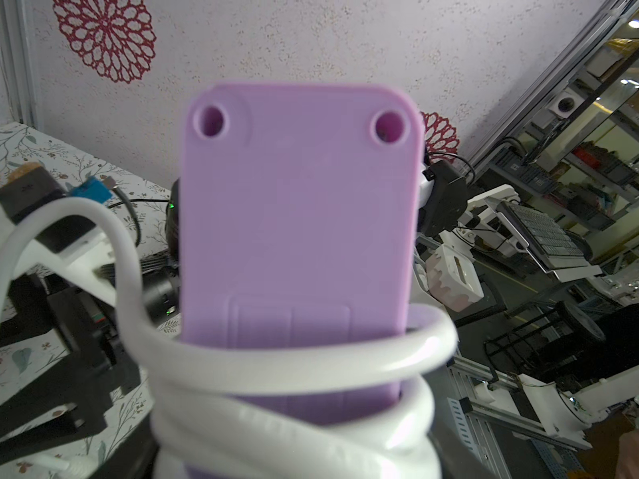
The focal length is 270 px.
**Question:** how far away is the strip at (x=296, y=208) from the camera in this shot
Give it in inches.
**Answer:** Roughly 2.2 in

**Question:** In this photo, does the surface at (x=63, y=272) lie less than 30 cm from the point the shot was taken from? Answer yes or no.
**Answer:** Yes

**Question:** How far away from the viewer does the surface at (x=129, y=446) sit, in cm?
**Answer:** Roughly 6.0 cm

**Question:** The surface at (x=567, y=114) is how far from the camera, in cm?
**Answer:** Roughly 58.7 cm

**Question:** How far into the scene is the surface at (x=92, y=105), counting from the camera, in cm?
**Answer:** Roughly 60.9 cm

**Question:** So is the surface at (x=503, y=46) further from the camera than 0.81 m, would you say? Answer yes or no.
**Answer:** No

